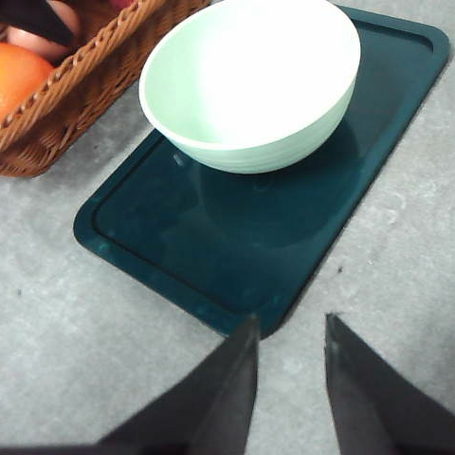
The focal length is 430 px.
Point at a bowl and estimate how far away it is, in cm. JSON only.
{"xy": [247, 84], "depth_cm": 30.9}
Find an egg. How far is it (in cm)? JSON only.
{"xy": [49, 51], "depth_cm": 34.8}
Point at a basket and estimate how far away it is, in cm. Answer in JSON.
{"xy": [28, 141], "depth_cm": 28.8}
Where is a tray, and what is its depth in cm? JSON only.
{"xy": [230, 245], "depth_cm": 26.2}
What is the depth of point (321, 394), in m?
0.216
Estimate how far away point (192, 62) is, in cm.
28.8
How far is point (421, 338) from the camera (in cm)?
22.1
